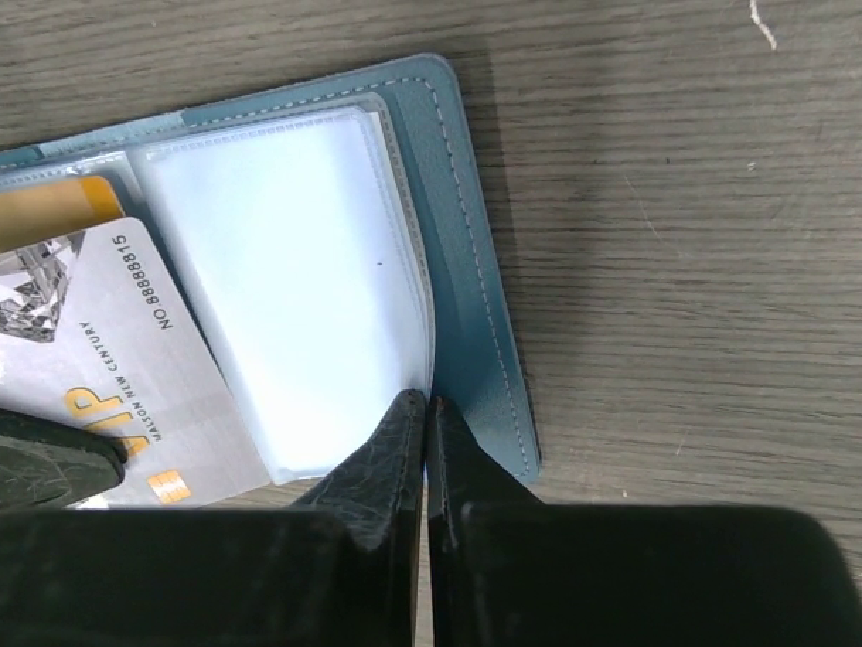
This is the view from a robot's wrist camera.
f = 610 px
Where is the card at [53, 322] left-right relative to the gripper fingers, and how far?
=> Left by 85 mm
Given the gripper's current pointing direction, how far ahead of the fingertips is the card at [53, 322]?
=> 10 mm
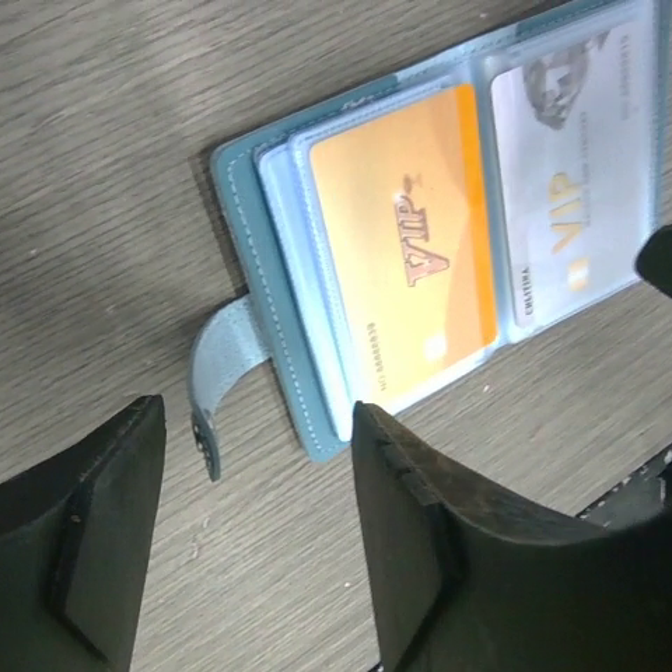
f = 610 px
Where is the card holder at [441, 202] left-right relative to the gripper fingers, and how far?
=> Right by 54 mm
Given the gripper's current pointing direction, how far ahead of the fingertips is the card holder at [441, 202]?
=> 60 mm
